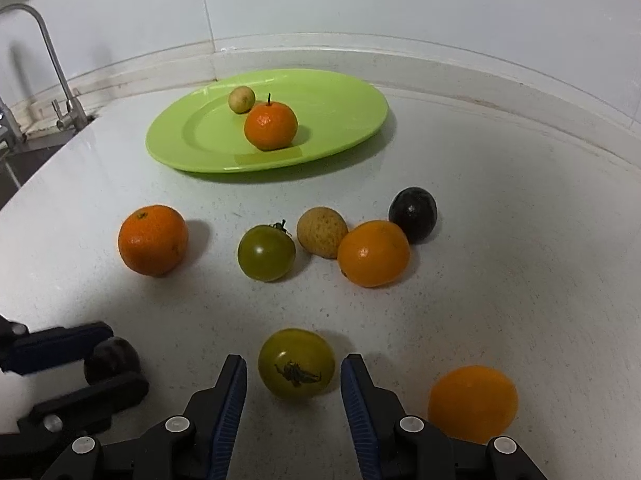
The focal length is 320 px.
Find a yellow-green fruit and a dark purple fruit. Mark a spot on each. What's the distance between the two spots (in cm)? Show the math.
Yellow-green fruit: pixel (322, 229), depth ≈ 15.7 cm
Dark purple fruit: pixel (412, 210), depth ≈ 15.8 cm
Gap in the image plane ≈ 5.0 cm
Depth gap = 15.8 - 15.7 = 0.1 cm
Distance = sqrt(gap in the image plane^2 + depth gap^2) = sqrt(5.0^2 + 0.1^2) = 5.0 cm
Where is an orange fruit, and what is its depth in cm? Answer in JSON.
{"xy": [153, 238], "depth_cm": 15.4}
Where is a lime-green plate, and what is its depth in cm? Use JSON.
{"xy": [339, 110], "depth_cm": 26.1}
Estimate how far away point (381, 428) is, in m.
0.076
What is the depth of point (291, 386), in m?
0.112
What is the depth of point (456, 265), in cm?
16.1
